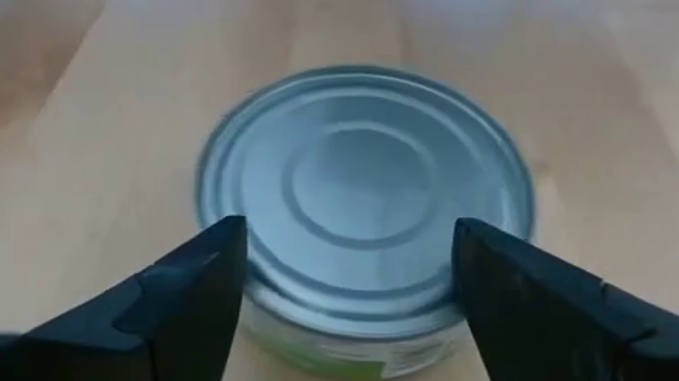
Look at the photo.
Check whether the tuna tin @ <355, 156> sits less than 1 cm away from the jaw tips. No.
